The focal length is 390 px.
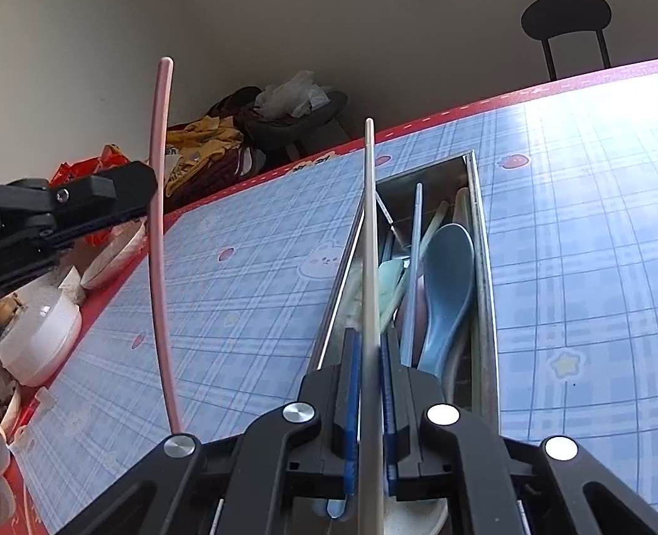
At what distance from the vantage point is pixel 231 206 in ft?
2.080

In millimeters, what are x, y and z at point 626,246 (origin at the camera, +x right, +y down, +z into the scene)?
(176, -9, 179)

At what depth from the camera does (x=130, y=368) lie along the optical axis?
0.397 m

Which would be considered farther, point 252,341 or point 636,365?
point 252,341

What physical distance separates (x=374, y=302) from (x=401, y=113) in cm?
120.0

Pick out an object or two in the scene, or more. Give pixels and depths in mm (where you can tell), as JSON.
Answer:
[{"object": "blue checked tablecloth", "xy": [652, 292], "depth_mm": 151}, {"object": "black chair", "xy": [566, 16], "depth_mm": 655}, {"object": "blue spoon", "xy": [448, 287], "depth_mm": 202}, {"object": "white chopstick", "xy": [367, 211]}, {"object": "pink chopstick", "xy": [159, 230]}]

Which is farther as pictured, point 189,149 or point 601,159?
point 189,149

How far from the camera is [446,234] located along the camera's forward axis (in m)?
0.214

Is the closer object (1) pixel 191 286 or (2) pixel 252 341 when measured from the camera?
(2) pixel 252 341

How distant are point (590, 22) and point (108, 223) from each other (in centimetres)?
102.6

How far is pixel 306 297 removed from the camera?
32.2 cm

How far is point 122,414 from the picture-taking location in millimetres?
336

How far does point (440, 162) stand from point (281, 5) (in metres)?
1.145

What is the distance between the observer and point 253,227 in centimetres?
50.5

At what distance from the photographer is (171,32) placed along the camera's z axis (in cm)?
114.8

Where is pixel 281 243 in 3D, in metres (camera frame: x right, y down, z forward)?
(-0.052, -0.026, 0.424)

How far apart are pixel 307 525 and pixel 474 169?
0.247 m

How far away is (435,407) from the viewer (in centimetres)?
8.1
